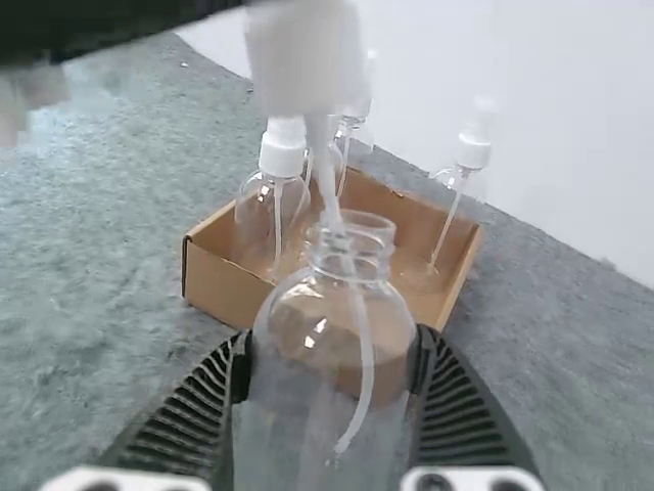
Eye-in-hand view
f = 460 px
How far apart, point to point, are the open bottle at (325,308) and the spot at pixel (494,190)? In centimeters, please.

40.5cm.

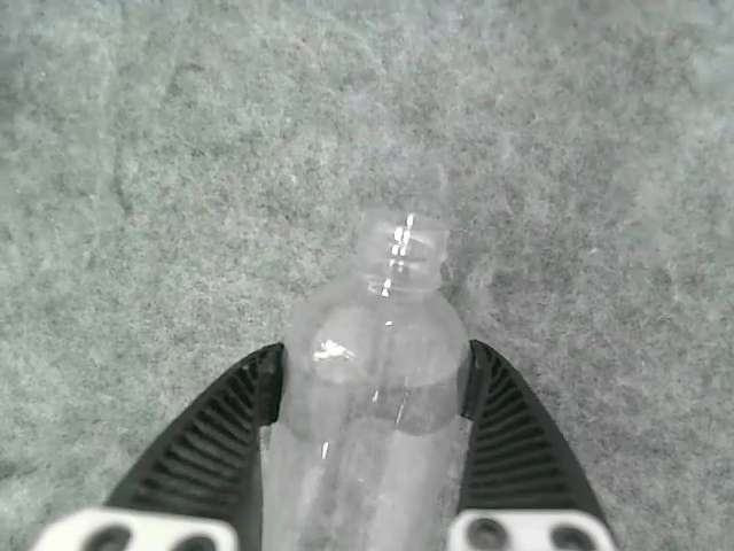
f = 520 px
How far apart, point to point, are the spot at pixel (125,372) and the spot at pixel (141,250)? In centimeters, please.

3.7cm.

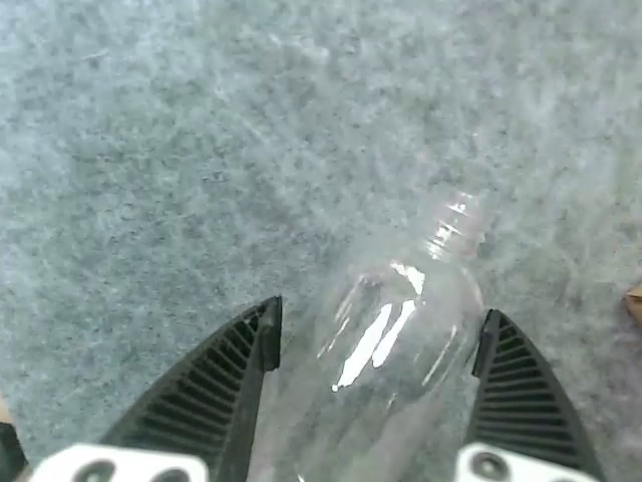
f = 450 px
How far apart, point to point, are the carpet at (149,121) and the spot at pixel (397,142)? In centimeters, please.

8.7cm.

